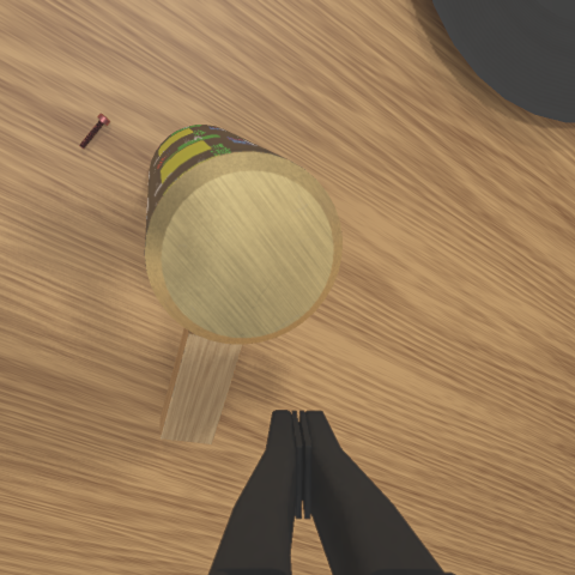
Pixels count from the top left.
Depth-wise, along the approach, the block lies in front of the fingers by 110 millimeters.
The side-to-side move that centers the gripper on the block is 47 millimeters to the left.
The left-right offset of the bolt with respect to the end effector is 89 millimeters to the left.
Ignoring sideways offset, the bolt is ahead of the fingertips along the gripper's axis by 84 millimeters.
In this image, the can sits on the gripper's left.
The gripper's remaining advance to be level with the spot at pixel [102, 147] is 90 millimeters.
